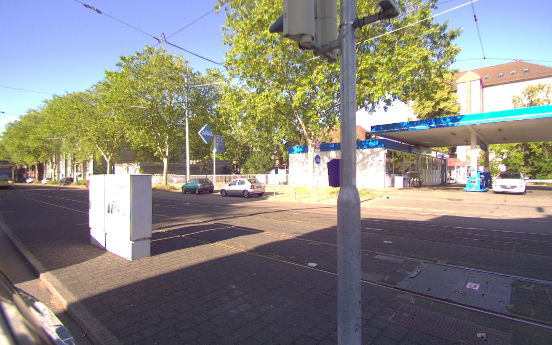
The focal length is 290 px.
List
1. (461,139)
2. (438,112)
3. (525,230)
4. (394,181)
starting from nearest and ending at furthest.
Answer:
(525,230)
(394,181)
(461,139)
(438,112)

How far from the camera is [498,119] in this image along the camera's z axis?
17852mm

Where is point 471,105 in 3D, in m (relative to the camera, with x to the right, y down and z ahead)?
(34.22, -11.07, 49.24)

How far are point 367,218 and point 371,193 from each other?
34.5 ft

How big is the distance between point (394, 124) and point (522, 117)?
24.2 ft

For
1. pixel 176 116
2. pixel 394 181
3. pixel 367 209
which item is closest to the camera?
pixel 367 209

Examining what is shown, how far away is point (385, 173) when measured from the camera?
22.9m

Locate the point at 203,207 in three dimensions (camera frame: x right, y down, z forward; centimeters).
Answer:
(-303, 156, 1275)

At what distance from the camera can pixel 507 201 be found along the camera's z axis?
14.9 m

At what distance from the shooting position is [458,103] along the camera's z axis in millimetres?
50441

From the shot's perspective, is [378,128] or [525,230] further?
[378,128]

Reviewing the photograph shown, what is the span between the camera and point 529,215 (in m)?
10.9

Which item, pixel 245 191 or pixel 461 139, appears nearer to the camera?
pixel 245 191

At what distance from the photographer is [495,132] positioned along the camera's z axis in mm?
22907

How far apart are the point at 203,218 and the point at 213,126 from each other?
80.9ft

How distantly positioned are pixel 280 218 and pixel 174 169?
43913mm

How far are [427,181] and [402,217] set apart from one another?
27053mm

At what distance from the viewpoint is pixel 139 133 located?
1337 inches

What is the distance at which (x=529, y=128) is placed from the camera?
21.1 m

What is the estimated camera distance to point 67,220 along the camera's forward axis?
923 cm

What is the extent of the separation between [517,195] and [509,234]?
15179mm

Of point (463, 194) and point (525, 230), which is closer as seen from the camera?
point (525, 230)

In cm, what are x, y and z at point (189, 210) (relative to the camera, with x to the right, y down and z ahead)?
(-332, 154, 1158)
